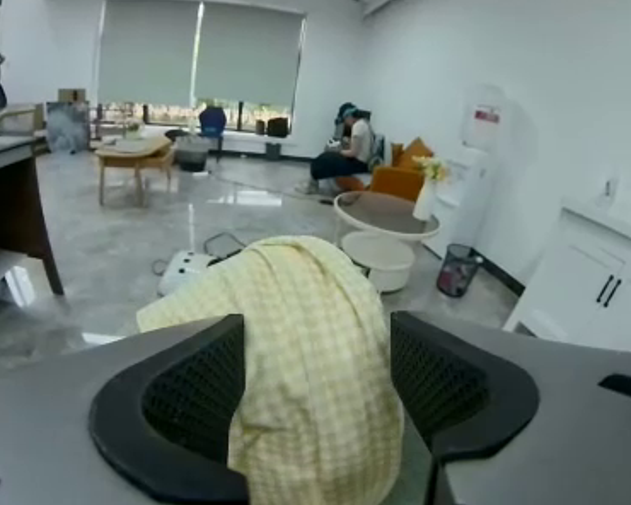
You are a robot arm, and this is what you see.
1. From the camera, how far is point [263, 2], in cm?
268.0 cm.
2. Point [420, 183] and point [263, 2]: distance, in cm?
357.1 cm.
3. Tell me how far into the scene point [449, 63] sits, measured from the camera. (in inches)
72.5 in.
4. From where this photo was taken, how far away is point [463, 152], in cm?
157.0 cm.
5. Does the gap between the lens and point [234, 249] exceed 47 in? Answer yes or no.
Yes.
